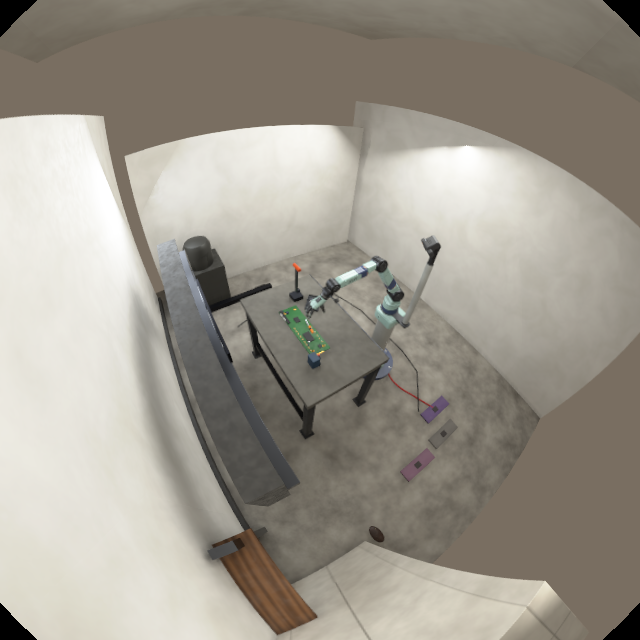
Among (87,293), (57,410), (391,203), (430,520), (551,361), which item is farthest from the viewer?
(391,203)

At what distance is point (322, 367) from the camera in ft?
5.683

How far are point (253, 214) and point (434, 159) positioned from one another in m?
2.336

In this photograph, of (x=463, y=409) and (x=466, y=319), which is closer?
(x=463, y=409)

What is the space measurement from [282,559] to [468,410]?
91.02 inches

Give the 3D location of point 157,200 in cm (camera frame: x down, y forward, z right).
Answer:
(-129.0, 218.3, -175.4)

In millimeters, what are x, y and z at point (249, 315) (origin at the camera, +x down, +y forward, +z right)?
(-36, 2001, -563)

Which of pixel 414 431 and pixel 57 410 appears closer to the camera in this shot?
pixel 57 410

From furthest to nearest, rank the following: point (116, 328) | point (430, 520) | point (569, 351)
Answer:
point (569, 351) → point (430, 520) → point (116, 328)

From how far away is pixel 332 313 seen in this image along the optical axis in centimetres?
208.1

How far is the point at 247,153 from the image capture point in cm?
241.8

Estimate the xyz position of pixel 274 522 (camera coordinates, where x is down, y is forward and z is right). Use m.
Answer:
(1.612, 1.583, -0.362)

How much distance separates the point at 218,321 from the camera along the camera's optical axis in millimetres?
2941

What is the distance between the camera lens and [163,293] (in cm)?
320.1

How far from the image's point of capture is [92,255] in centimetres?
94.6

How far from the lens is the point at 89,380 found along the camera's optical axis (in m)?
0.610

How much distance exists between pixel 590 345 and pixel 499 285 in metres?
1.256

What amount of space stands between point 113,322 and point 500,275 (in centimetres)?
334.5

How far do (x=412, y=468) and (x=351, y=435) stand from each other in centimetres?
65.1

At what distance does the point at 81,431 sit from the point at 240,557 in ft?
2.939

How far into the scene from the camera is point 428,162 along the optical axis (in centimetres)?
246.0

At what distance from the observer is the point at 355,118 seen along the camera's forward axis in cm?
297.6

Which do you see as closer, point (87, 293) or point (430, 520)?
point (87, 293)
